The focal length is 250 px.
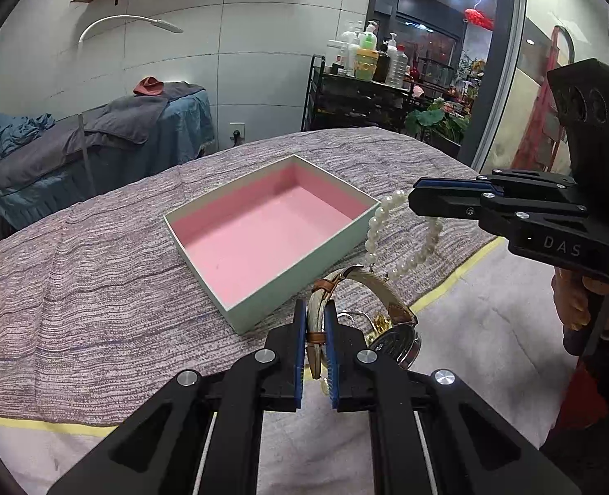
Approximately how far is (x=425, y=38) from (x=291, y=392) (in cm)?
552.7

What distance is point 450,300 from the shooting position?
234 millimetres

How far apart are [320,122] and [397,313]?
2.837 ft

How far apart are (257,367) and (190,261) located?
6.41 inches

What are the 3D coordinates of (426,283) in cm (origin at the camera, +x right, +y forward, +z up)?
(13.3, 25.3, -4.0)

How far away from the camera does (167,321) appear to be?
0.216 meters

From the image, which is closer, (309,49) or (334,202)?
(334,202)

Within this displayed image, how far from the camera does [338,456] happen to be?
0.139 meters

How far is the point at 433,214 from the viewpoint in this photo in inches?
5.40

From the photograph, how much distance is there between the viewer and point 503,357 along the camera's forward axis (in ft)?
0.586

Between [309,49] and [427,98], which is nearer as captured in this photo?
[309,49]

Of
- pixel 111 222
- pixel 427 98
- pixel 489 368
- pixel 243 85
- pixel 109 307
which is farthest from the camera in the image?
pixel 427 98

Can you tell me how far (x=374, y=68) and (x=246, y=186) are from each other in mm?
758

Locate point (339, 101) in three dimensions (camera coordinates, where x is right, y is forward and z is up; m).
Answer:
(0.123, 0.787, 0.519)

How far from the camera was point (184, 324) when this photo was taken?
217 mm

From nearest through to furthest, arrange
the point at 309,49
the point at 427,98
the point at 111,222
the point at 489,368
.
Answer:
the point at 489,368 → the point at 111,222 → the point at 309,49 → the point at 427,98

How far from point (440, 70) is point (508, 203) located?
5.263 meters

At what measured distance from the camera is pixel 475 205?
0.367 feet

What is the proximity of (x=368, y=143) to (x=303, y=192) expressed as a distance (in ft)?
0.773

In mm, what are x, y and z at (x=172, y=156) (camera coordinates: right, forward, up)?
(-469, 768, 316)

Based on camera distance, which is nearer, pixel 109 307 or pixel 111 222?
pixel 109 307

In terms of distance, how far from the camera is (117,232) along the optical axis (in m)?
0.292

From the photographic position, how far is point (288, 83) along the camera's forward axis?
1.128m
